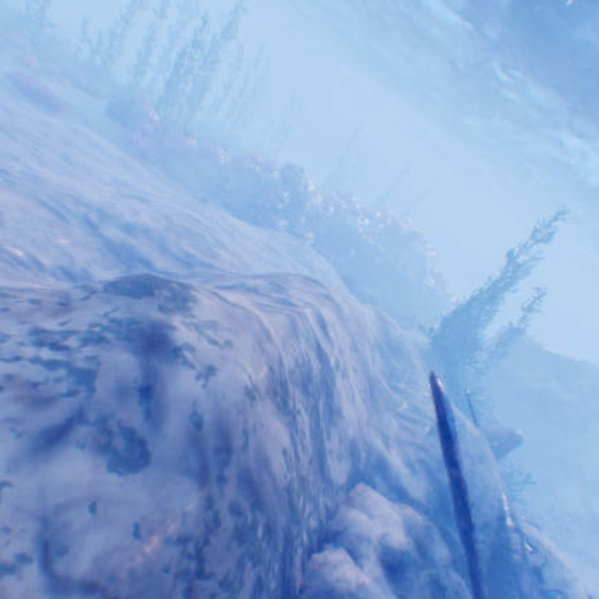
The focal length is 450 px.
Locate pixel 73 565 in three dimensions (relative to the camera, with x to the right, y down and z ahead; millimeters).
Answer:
(-1915, 2272, 3589)

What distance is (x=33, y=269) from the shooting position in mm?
8948

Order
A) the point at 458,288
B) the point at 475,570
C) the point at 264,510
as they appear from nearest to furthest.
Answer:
the point at 264,510, the point at 475,570, the point at 458,288

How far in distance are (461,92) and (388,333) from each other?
74.0 feet

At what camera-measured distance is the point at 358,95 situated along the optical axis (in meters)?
67.3

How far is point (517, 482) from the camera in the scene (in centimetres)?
1781

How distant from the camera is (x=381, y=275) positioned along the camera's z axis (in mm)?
29430

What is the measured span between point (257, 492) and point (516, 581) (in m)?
7.95

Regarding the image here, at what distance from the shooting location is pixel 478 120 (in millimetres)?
33599

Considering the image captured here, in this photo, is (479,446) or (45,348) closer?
(45,348)

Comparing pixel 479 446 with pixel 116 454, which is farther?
pixel 479 446

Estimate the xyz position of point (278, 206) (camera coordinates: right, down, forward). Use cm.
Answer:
(-108, -452, 2350)

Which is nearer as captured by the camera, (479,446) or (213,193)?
(479,446)

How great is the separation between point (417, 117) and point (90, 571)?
52.8 metres

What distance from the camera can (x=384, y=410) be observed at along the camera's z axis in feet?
35.3

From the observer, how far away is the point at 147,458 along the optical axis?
434 cm

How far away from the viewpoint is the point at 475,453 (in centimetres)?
1158

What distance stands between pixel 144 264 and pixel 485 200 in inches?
2911

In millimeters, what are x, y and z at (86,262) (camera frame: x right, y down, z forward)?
(-4810, -753, 10353)

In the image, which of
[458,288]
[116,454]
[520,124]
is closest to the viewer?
[116,454]

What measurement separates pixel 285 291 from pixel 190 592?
6253 millimetres

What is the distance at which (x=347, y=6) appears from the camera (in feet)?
103

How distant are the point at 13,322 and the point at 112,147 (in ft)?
60.3
